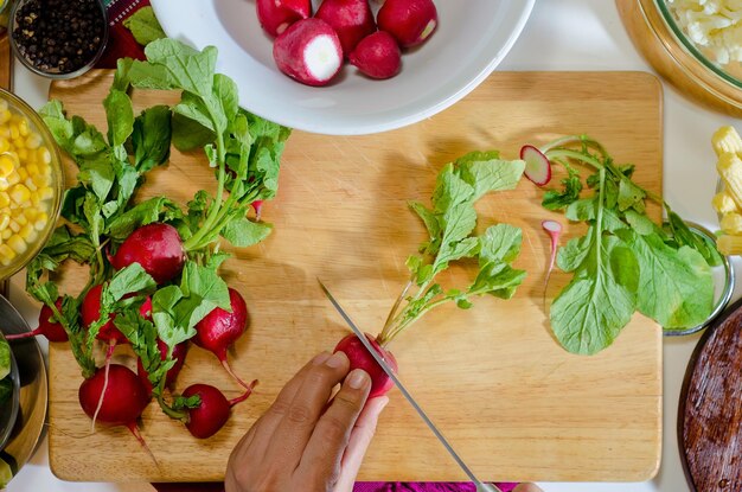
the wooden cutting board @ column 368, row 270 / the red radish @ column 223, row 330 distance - 101 millimeters
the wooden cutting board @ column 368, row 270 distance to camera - 788 millimeters
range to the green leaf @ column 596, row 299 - 760 millimeters
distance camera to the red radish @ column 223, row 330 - 762 millimeters
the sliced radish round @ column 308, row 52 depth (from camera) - 714 millimeters
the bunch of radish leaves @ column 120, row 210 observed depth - 767 millimeters
